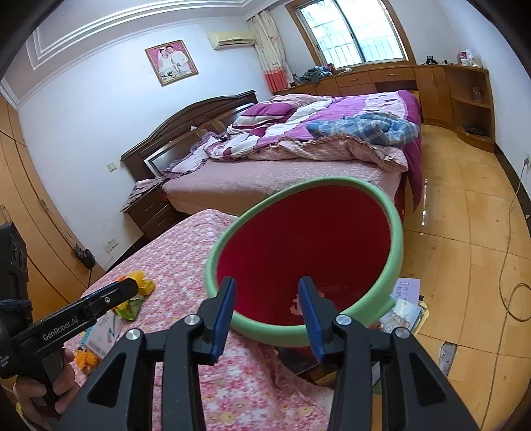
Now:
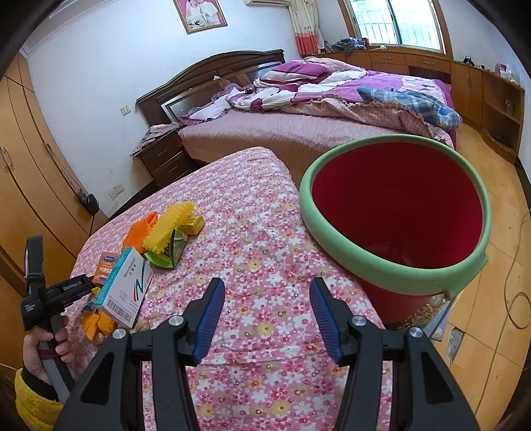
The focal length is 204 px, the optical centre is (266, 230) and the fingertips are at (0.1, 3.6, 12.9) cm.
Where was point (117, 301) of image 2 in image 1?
[96, 342]
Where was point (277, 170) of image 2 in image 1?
[210, 235]
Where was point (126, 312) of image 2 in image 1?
[102, 350]
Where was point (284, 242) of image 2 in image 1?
[194, 301]
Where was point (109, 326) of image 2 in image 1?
[93, 360]
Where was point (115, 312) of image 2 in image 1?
[94, 349]
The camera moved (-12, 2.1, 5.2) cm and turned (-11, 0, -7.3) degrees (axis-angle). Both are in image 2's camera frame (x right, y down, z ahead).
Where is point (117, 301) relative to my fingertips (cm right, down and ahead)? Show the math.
Match in image 1: (96, 342)
Lens distortion: too large to triangulate
Depth ≈ 16.9 cm
Right of the camera ≈ -16.2 cm
Down from the camera ≈ 7.8 cm
Offset = (right, down, depth) - fingertips = (-16.2, 7.8, 16.9) - (0.1, 3.6, 12.9) = (-16.3, 4.2, 4.0) cm
Would the fingertips close on that exact spot? no
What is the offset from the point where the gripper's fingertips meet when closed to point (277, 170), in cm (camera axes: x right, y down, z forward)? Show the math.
Match in image 1: (210, 235)
Lens distortion: small
Corrected for the turn = (210, 235) rotated by (11, 0, 7.3) degrees = (211, 188)
Disparity in x = 211 - 277 = -66 px
Pixels from centre = 211 - 266 = -55 px
Depth = (focal length * move right - pixels from centre * move ahead) / disparity = (204 * (-12) - (-55) * 5.2) / (-66) = (-2448 - (-286)) / (-66) = -2162 / (-66) = 32.8 cm
Right of the camera ≈ 1.9 cm
Down from the camera ≈ -9.8 cm
Offset = (right, down, depth) - fingertips = (1.9, -9.8, 32.8) - (0.1, 3.6, 12.9) = (1.8, -13.4, 19.9) cm
Would the fingertips close on that exact spot? no
